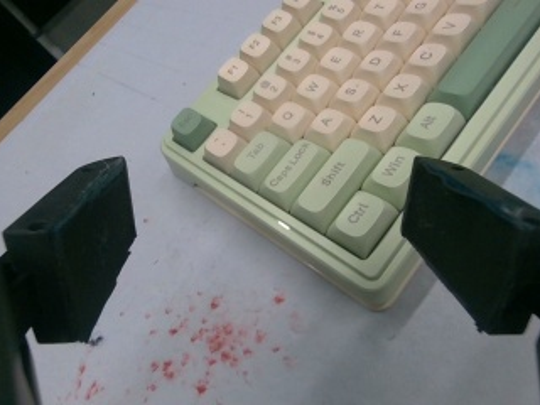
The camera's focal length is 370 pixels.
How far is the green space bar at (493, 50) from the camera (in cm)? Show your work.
Physical span: about 1.8 cm
Edges: (475, 37), (510, 63)
Span in the image = sqrt((510 - 475)^2 + (63 - 37)^2) = 44 px
Depth = focal length * physical span / span in the image = 370 * 1.8 / 44 = 15.1 cm
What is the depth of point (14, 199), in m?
0.294
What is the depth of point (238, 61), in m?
0.195
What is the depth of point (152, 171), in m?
0.242
